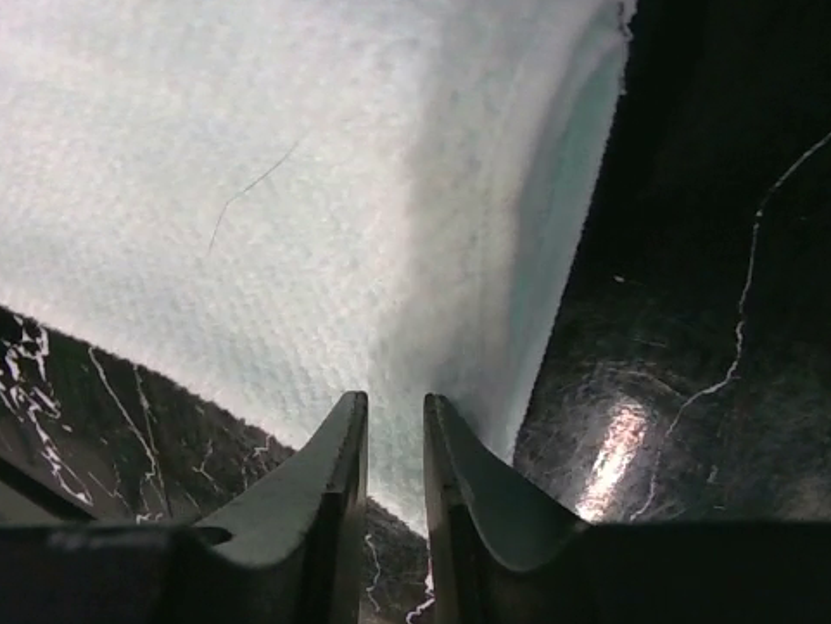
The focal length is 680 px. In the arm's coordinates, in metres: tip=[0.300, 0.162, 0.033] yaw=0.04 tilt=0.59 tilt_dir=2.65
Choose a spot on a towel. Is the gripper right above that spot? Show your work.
Towel: at (270, 147)
Spot straight below the gripper: (395, 407)
Error right in the picture ≈ -0.031 m
Error up in the picture ≈ 0.052 m
Picture right, in the arm's axes = (cos(yaw), sin(yaw)) = (cos(0.04), sin(0.04)) = (0.999, 0.040)
Picture up, in the arm's axes = (-sin(yaw), cos(yaw)) = (-0.040, 0.999)
Move = error right × picture right + error up × picture up = -0.031 × (0.999, 0.040) + 0.052 × (-0.040, 0.999) = (-0.033, 0.051) m
Goal = tip + move = (0.300, 0.162) + (-0.033, 0.051) = (0.267, 0.213) m
Length of the move = √((-0.033)² + 0.051²) = 0.061 m
Lined up (within 0.02 m)? 0.061 ≥ 0.02, so no
